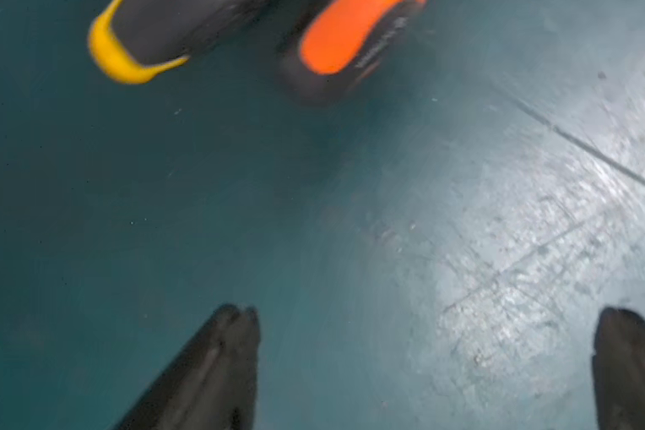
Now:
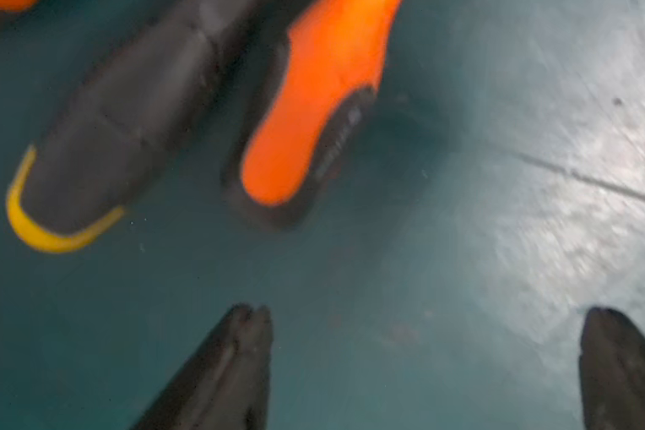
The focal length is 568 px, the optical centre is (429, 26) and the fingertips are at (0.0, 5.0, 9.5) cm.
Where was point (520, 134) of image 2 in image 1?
[518, 83]
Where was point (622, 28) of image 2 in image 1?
[616, 16]
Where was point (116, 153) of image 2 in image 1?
[201, 3]
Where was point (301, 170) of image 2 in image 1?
[351, 53]
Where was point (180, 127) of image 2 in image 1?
out of view
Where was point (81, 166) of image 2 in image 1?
[170, 6]
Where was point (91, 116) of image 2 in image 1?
out of view
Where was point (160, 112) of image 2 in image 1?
out of view
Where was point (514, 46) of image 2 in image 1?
[528, 10]
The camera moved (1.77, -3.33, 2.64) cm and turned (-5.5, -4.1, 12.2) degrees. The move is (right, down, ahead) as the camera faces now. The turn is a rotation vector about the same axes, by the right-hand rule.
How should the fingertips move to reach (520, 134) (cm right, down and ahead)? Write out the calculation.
Match in image 1: (518, 83)
Lens distortion: small
Without the rotation = (518, 83) rotated by (5.5, 4.1, -12.2) degrees = (564, 4)
Parallax in y = 4 - 134 = -130 px
Pixels from centre = 4 - 26 = -22 px
Depth = (focal length * move down - pixels from centre * move ahead) / parallax = (568 * (-3.33) - (-22) * 2.64) / (-130) = (-1891.44 - (-58.08)) / (-130) = -1833.36 / (-130) = 14.1 cm
Right of the camera ~ 2.2 cm
Down from the camera ~ 2.5 cm
From the fingertips = (right, down, depth) - fingertips = (2.2, 2.5, 14.1) - (0.0, 5.0, 9.5) = (2.2, -2.5, 4.6) cm
Is that point where the fingertips would close? no
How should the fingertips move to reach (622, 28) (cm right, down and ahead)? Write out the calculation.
Match in image 1: (616, 16)
Lens distortion: small
Without the rotation = (616, 16) rotated by (5.5, 4.1, -12.2) degrees = (651, -85)
Parallax in y = -85 - 28 = -113 px
Pixels from centre = -85 - 26 = -111 px
Depth = (focal length * move down - pixels from centre * move ahead) / parallax = (568 * (-3.33) - (-111) * 2.64) / (-113) = (-1891.44 - (-293.04)) / (-113) = -1598.4 / (-113) = 14.1 cm
Right of the camera = (x - centre x) * depth / focal length = (622 - 429) * 14.1 / 568 = 4.8 cm
Down from the camera = (y - centre y) * depth / focal length = (28 - 26) * 14.1 / 568 = 0.0 cm
From the fingertips = (right, down, depth) - fingertips = (4.8, 0.0, 14.1) - (0.0, 5.0, 9.5) = (4.8, -5.0, 4.6) cm
Is that point where the fingertips would close? no
